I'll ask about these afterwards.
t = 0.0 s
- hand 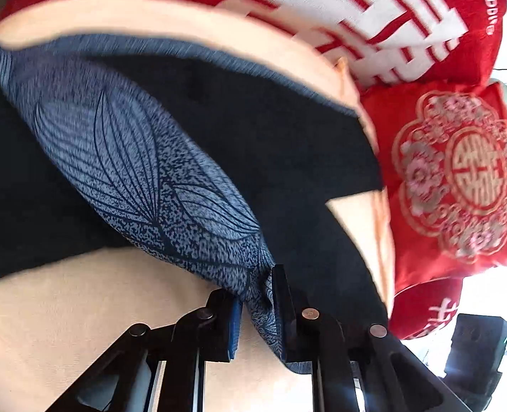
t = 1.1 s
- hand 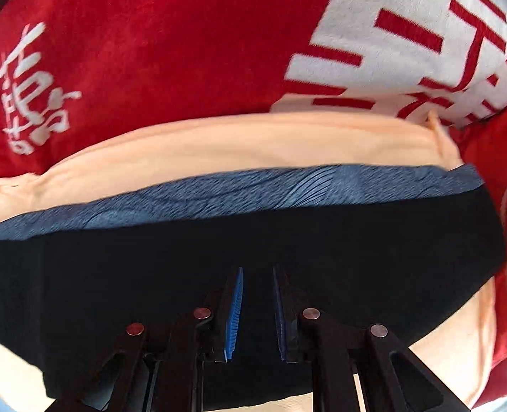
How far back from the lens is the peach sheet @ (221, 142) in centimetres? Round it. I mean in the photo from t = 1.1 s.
16 centimetres.
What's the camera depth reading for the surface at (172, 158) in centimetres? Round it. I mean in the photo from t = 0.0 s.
9 centimetres.
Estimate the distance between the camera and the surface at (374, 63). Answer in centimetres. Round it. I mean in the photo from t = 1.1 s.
12 centimetres.
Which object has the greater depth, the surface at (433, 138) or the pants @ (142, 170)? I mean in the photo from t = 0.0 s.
The surface at (433, 138).
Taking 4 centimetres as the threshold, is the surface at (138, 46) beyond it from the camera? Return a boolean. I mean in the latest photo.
True
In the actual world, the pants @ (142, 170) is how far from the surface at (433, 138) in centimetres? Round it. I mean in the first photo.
39 centimetres.
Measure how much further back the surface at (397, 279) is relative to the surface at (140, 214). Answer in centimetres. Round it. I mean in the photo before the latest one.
23 centimetres.
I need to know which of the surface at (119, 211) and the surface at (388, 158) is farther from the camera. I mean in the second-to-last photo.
The surface at (388, 158).
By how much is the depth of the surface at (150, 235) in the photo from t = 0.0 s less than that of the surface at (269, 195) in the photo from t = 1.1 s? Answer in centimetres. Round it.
7 centimetres.
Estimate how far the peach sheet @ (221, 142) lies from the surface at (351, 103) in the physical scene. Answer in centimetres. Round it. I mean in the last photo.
12 centimetres.
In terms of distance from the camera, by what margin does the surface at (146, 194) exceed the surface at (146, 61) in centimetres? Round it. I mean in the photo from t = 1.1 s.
4 centimetres.
